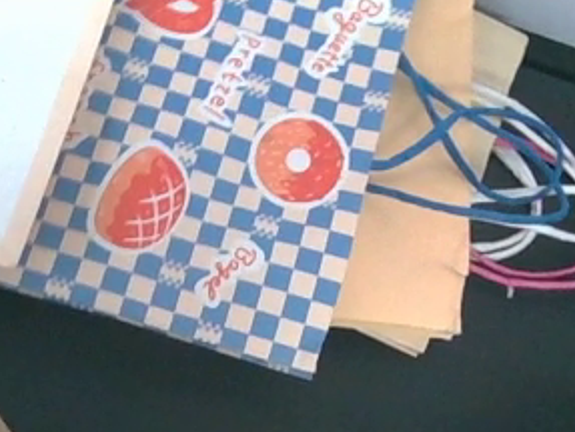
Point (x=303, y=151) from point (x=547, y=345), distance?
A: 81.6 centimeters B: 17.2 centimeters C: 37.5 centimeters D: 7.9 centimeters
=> B
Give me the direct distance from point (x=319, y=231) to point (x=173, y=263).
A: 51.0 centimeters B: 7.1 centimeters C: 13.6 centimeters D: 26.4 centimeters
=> B
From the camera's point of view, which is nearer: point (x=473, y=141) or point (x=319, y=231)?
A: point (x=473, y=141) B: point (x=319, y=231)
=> B
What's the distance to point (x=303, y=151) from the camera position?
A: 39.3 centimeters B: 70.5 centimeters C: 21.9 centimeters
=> A
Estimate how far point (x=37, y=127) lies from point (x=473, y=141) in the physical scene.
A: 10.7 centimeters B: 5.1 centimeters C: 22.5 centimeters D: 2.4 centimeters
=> C
